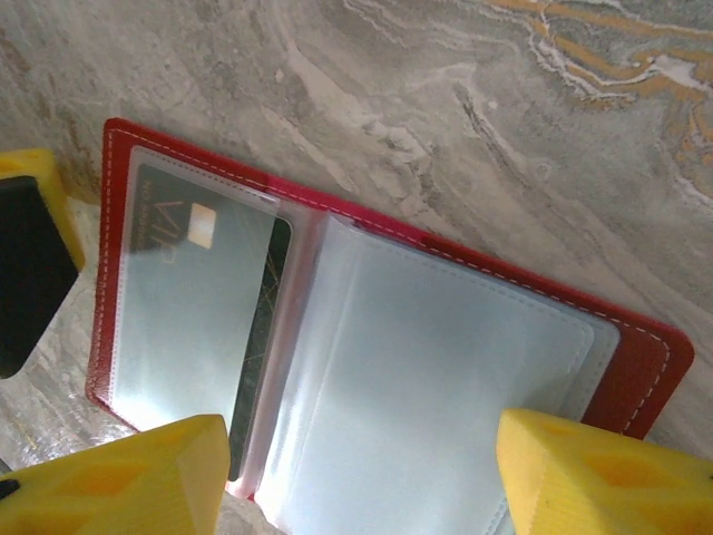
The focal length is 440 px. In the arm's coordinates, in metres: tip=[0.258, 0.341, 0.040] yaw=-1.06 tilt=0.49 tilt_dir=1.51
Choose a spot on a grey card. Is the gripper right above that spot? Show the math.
Grey card: at (194, 301)
Where the gripper would land: (392, 395)
Error right in the image ≈ -0.065 m
Error up in the image ≈ 0.018 m
Image right, in the arm's axes = (cos(yaw), sin(yaw)) = (cos(-1.06), sin(-1.06)) = (0.489, -0.872)
Image up, in the arm's axes = (-sin(yaw), cos(yaw)) = (0.872, 0.489)
Move = error right * image right + error up * image up = -0.065 * (0.489, -0.872) + 0.018 * (0.872, 0.489) = (-0.016, 0.065) m
Goal = tip + move = (0.258, 0.341) + (-0.016, 0.065) = (0.242, 0.406) m
Distance to move = sqrt((-0.016)^2 + 0.065^2) = 0.067 m
Lined up (within 0.02 m)? 0.067 >= 0.02, so no
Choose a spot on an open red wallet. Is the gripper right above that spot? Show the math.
Open red wallet: at (625, 368)
Where the gripper would land: (392, 395)
Error right in the image ≈ 0.050 m
Error up in the image ≈ 0.014 m
Image right, in the arm's axes = (cos(yaw), sin(yaw)) = (cos(-1.06), sin(-1.06)) = (0.489, -0.872)
Image up, in the arm's axes = (-sin(yaw), cos(yaw)) = (0.872, 0.489)
Move = error right * image right + error up * image up = 0.050 * (0.489, -0.872) + 0.014 * (0.872, 0.489) = (0.037, -0.037) m
Goal = tip + move = (0.258, 0.341) + (0.037, -0.037) = (0.295, 0.304) m
Distance to move = sqrt(0.037^2 + (-0.037)^2) = 0.052 m
Lined up (within 0.02 m)? 0.052 >= 0.02, so no
